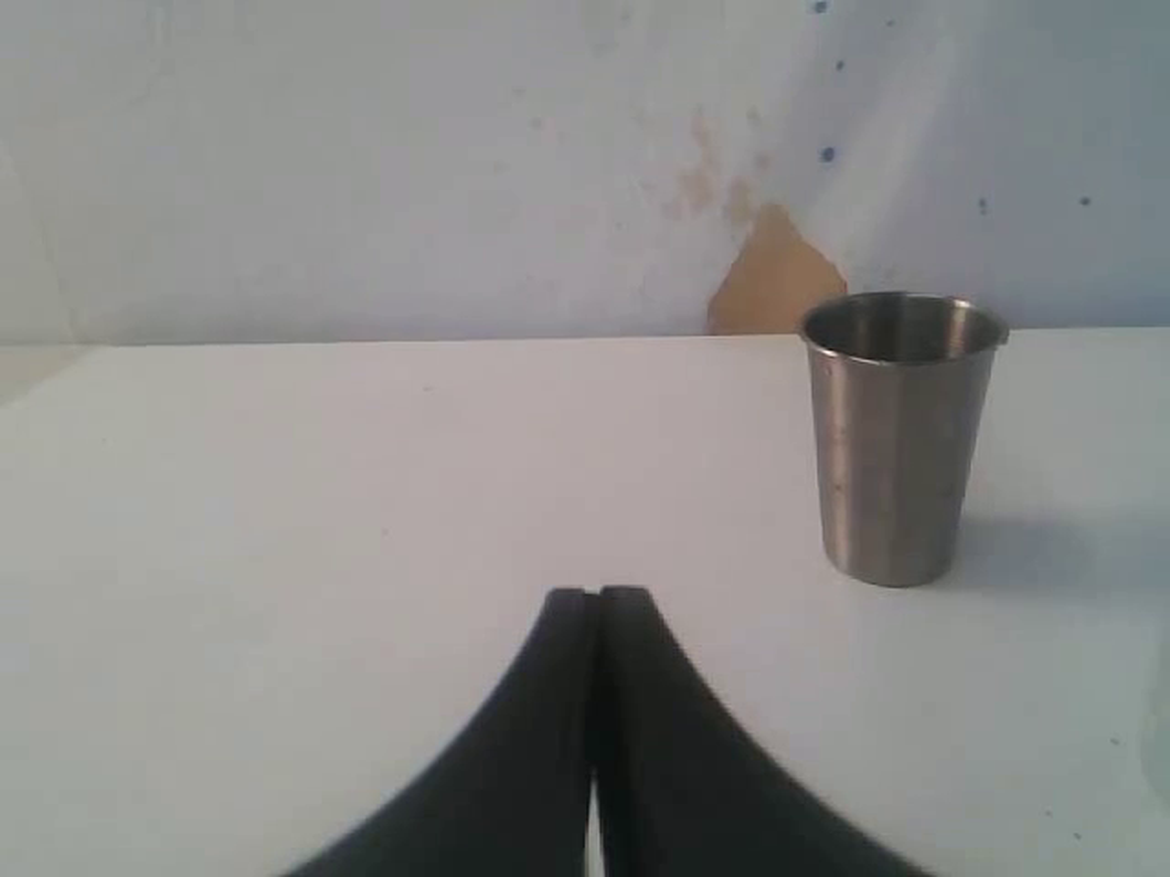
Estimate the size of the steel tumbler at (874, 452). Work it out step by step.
Real span ≈ 14.0 cm
Edges: (845, 574), (913, 295)
Span in the image = √((913 − 845)² + (574 − 295)²) = 287 px
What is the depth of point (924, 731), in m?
0.35
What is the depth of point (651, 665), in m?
0.09
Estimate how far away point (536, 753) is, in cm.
7.7
